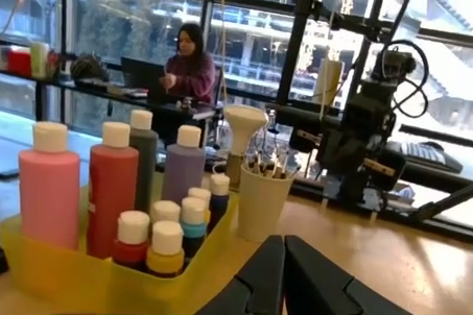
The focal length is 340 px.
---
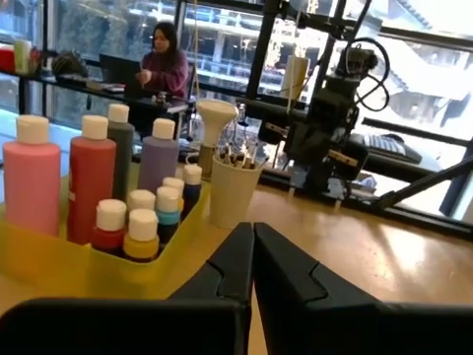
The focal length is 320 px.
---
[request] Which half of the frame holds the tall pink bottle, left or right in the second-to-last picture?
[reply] left
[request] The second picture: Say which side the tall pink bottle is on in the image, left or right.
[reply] left
